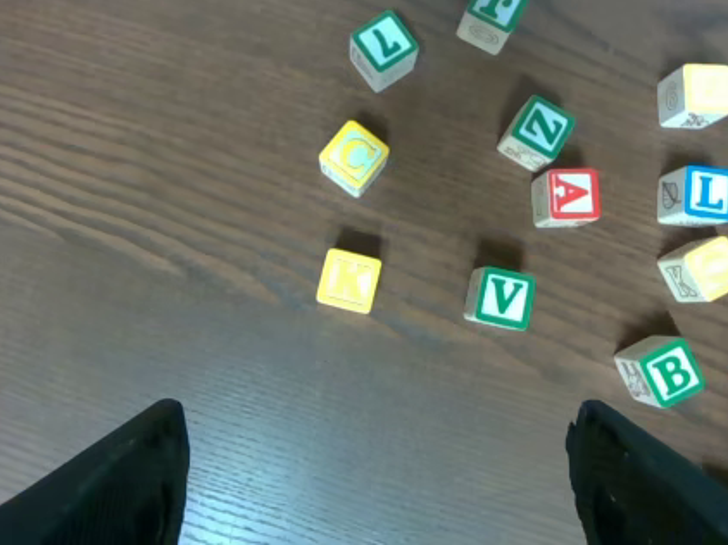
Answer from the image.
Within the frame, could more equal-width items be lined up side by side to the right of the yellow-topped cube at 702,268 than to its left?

no

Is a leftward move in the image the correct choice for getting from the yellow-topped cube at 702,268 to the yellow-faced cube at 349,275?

yes

